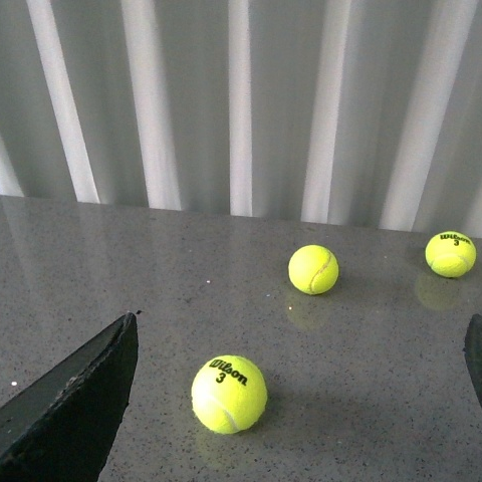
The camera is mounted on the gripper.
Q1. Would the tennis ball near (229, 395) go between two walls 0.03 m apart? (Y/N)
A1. N

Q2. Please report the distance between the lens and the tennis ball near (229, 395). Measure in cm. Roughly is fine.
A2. 34 cm

